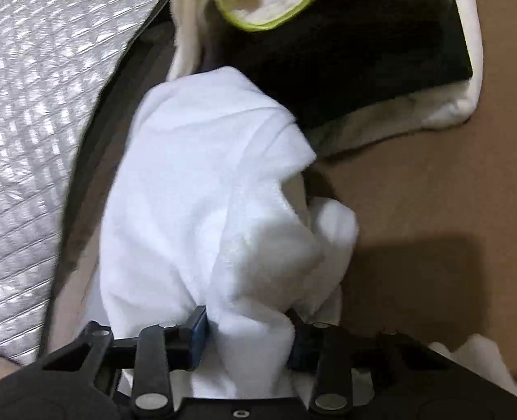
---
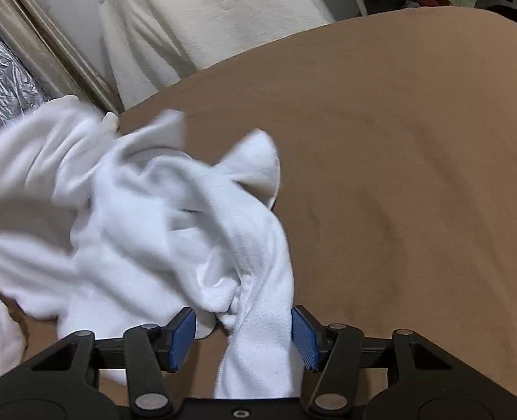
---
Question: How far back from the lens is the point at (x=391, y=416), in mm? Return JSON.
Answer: {"result_mm": 45}

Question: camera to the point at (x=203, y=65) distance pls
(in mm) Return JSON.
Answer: {"result_mm": 940}

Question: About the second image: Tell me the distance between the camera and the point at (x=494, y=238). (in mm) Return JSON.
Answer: {"result_mm": 140}

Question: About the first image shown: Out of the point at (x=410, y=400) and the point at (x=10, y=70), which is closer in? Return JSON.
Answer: {"result": "point at (x=410, y=400)"}

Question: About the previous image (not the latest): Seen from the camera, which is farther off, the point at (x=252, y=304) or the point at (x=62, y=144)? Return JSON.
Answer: {"result": "point at (x=62, y=144)"}

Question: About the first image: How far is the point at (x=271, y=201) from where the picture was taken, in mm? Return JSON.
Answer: {"result_mm": 105}

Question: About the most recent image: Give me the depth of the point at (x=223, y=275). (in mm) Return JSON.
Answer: {"result_mm": 156}

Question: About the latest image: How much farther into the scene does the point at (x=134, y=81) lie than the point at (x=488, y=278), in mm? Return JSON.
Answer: {"result_mm": 939}

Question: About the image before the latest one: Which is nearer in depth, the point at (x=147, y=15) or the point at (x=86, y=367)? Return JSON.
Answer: {"result": "point at (x=86, y=367)"}

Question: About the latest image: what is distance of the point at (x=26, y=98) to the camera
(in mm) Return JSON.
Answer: {"result_mm": 1024}

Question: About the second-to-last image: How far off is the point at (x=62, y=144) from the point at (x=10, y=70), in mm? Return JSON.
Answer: {"result_mm": 262}

